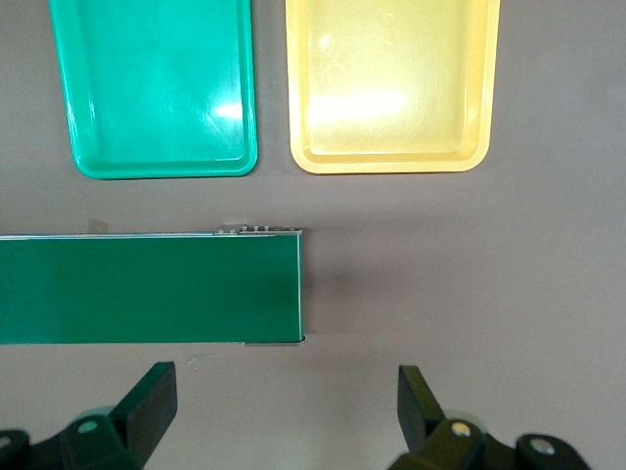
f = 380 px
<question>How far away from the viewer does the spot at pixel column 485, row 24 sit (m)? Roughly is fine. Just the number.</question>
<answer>0.47</answer>
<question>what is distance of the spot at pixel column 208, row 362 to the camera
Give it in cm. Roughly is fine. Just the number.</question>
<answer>61</answer>
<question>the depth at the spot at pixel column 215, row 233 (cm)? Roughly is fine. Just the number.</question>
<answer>49</answer>
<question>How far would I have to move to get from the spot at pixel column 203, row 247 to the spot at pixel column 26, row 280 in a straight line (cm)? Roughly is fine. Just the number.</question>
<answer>25</answer>
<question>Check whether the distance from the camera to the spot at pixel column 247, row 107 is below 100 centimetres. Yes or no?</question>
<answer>yes</answer>
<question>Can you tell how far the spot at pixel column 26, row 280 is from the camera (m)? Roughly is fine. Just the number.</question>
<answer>0.50</answer>
